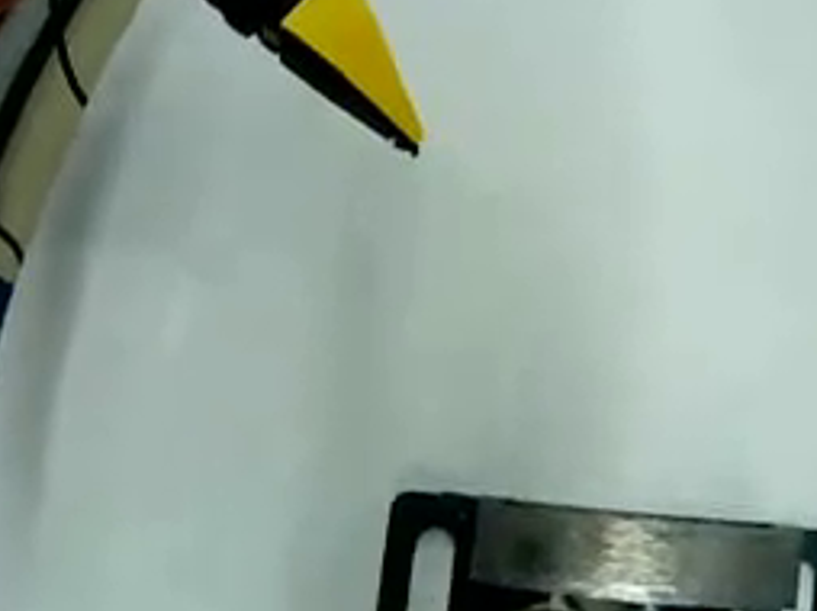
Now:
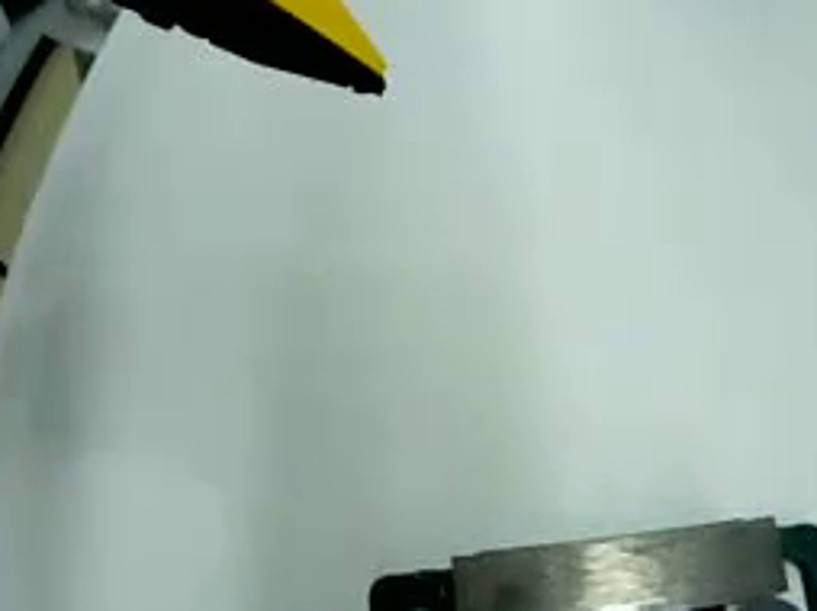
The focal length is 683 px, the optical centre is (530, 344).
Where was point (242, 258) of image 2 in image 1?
[328, 144]
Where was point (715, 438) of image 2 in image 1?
[765, 428]
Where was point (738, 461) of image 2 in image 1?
[782, 456]
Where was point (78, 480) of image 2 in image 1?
[129, 345]
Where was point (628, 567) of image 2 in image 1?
[648, 550]
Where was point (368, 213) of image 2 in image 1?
[465, 119]
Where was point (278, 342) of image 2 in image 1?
[350, 238]
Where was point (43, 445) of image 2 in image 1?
[99, 304]
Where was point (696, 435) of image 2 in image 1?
[747, 420]
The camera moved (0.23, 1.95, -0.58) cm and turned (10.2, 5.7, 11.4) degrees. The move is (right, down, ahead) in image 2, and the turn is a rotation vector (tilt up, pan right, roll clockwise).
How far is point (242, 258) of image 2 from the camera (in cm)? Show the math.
In image 1: (328, 144)
Lens distortion: too large to triangulate
Depth ≈ 24.4 cm
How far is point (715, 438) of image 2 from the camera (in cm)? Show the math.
In image 1: (765, 428)
Lens distortion: too large to triangulate
Depth ≈ 21.0 cm
